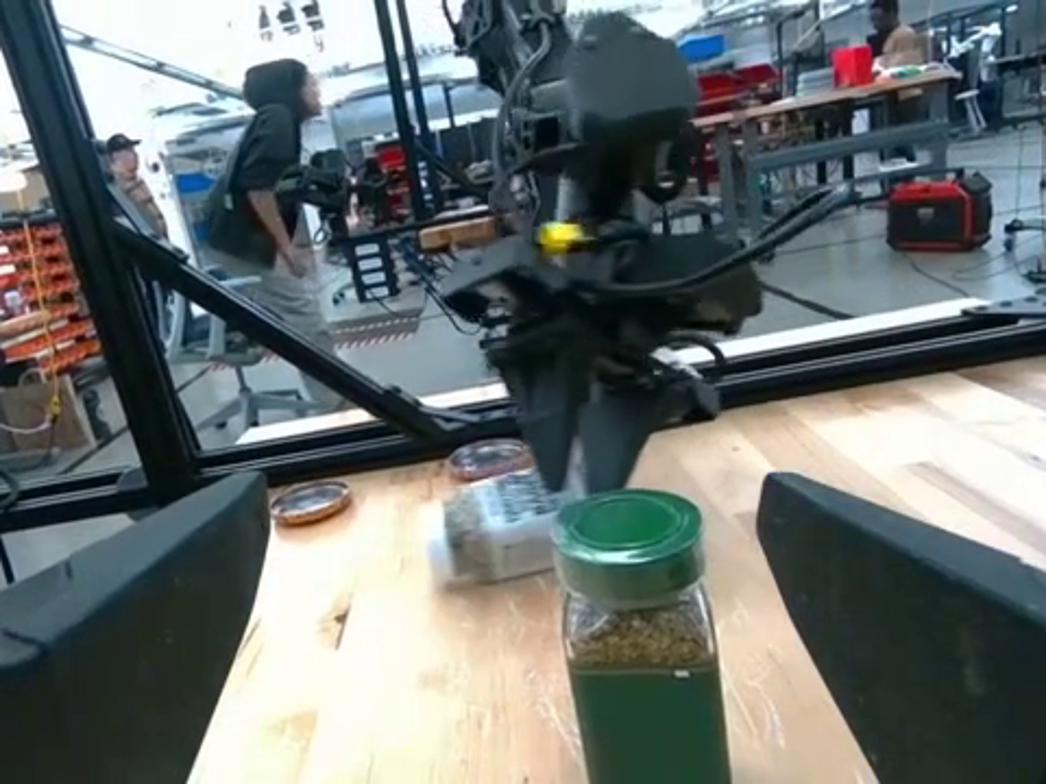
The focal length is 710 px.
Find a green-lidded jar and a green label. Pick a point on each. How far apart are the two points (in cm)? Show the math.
Green-lidded jar: pixel (630, 547), depth ≈ 19.6 cm
Green label: pixel (650, 711), depth ≈ 19.9 cm
Difference in the image plane ≈ 4.7 cm
Depth difference = 19.9 - 19.6 = 0.3 cm
Straight-line distance = sqrt(difference in the image plane^2 + depth difference^2) = sqrt(4.7^2 + 0.3^2) = 4.7 cm
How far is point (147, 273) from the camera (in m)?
0.552
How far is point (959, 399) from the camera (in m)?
0.487
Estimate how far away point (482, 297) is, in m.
0.353
